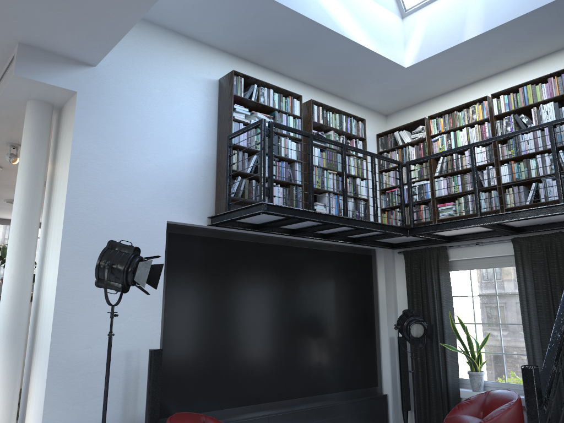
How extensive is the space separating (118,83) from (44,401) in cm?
289

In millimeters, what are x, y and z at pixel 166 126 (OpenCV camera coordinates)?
(-1198, -675, 5067)

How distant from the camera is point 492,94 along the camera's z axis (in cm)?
601

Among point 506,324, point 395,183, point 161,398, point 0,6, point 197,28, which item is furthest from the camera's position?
point 395,183

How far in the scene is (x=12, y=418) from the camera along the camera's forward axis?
4.09 m

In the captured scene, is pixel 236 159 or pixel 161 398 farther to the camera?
pixel 236 159

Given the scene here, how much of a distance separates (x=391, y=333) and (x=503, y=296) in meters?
1.58

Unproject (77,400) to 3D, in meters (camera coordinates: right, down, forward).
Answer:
(-1.69, 1.72, 4.03)

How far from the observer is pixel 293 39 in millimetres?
5518

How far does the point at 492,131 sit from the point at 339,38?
2.21 metres

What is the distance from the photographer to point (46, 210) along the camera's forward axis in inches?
186

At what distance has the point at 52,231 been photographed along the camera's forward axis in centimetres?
444

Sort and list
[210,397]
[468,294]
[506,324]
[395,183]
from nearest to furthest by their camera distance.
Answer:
[210,397], [506,324], [468,294], [395,183]

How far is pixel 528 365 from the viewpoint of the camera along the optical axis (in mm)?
1567

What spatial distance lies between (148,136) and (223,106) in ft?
3.13

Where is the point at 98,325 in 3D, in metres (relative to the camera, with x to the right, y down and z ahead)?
(-1.60, 1.17, 4.25)

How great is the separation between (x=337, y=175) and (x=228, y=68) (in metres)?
1.89

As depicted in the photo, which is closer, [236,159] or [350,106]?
[236,159]

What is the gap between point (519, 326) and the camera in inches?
227

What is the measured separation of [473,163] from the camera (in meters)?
5.35

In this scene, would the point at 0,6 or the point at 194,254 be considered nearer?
the point at 0,6

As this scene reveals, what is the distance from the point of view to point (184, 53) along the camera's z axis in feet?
17.7

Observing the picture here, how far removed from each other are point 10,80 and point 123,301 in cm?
219
